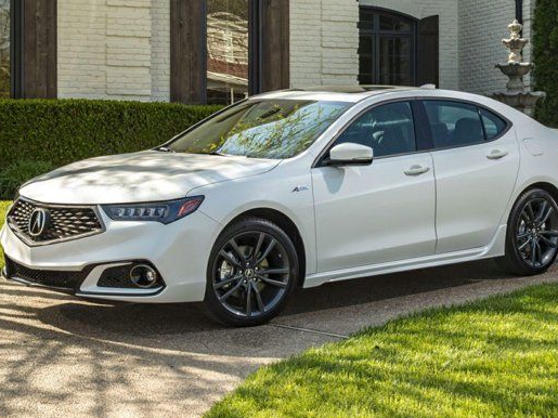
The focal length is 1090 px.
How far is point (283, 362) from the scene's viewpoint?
19.0 feet

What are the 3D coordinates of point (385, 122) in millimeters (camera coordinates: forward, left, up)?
(7902, -768, 623)

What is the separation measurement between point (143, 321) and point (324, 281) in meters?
1.22

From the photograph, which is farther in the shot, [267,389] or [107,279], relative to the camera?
[107,279]

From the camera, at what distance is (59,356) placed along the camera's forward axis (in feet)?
19.9

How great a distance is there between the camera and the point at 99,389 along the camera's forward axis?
5379 millimetres

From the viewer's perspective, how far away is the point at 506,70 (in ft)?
51.9

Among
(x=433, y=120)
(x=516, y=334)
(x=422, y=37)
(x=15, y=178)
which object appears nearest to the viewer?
(x=516, y=334)

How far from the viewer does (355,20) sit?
17.3 m

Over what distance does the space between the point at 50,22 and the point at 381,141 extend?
8906 mm

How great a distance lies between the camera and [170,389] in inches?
213

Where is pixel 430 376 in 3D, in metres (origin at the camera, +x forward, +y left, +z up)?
(5.38, -0.75, -0.82)

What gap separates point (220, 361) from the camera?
6011 millimetres

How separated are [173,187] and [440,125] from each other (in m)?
2.50

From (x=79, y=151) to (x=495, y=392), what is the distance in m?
10.3

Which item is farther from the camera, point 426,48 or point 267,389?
point 426,48

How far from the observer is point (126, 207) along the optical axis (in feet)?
21.5

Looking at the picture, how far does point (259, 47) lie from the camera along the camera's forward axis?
16989mm

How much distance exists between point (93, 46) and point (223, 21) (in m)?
2.21

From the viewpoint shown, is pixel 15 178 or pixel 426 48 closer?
pixel 15 178

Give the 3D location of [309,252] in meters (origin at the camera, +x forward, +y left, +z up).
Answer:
(7.14, -0.20, -0.29)

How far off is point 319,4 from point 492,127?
8.94m

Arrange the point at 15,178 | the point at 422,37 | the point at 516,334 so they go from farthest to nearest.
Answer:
the point at 422,37, the point at 15,178, the point at 516,334
